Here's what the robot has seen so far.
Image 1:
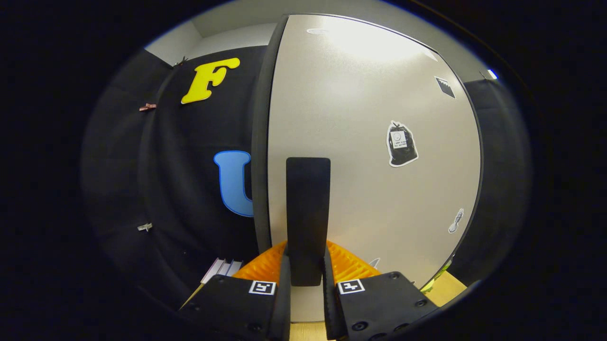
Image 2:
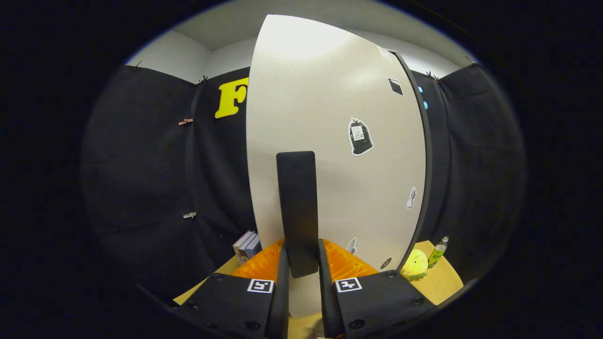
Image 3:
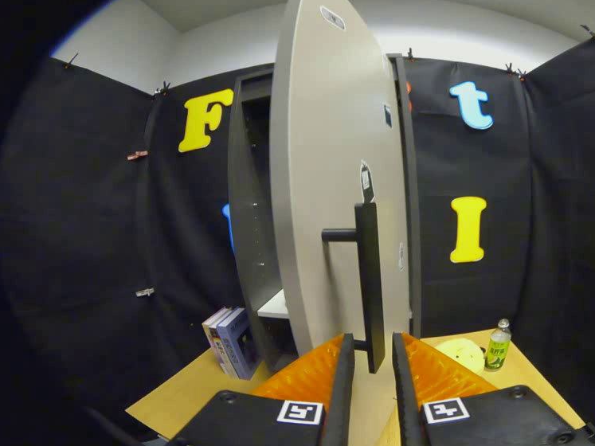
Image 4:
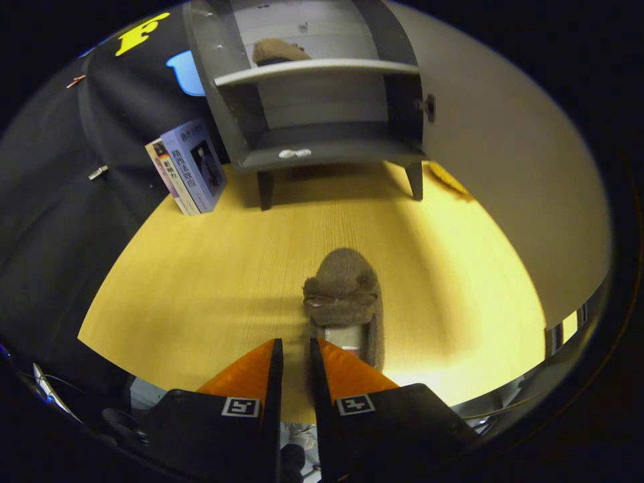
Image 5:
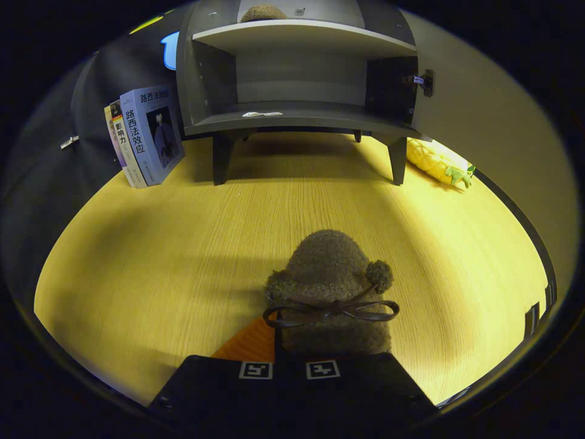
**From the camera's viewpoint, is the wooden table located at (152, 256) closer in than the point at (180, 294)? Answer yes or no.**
no

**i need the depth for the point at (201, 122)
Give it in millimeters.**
Looks like 244 millimeters.

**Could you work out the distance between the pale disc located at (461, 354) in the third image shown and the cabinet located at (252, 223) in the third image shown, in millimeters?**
Just about 736 millimeters.

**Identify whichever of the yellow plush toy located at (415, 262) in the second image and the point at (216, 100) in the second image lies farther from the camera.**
Looks like the point at (216, 100) in the second image.

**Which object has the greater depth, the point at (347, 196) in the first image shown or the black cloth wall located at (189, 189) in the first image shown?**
The black cloth wall located at (189, 189) in the first image shown, by depth.

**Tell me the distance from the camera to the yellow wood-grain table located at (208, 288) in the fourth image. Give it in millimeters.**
I'd estimate 314 millimeters.

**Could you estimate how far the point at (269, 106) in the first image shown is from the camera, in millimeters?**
It's about 144 millimeters away.

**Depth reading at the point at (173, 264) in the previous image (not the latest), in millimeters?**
It's 358 millimeters away.

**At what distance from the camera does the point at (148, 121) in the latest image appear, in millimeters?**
Its depth is about 258 millimeters.

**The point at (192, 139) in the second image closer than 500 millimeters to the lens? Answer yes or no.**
no

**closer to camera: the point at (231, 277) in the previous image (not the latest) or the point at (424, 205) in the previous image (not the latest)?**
It's the point at (231, 277) in the previous image (not the latest).

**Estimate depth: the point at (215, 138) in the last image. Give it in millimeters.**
Approximately 294 millimeters.

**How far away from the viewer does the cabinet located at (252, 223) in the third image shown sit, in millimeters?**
Looks like 620 millimeters.

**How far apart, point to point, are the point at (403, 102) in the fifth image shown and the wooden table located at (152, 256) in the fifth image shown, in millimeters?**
I'd say 486 millimeters.

